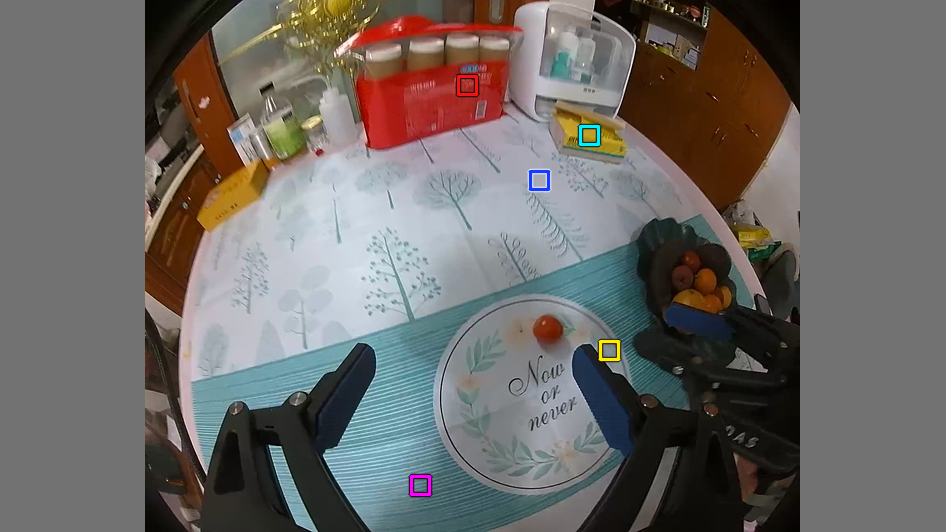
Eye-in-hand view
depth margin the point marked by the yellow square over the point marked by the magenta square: 6.5 centimetres
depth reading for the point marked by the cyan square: 35.5 centimetres
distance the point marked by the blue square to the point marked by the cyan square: 14.4 centimetres
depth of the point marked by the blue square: 35.4 centimetres
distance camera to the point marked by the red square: 33.9 centimetres
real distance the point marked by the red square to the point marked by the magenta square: 54.4 centimetres
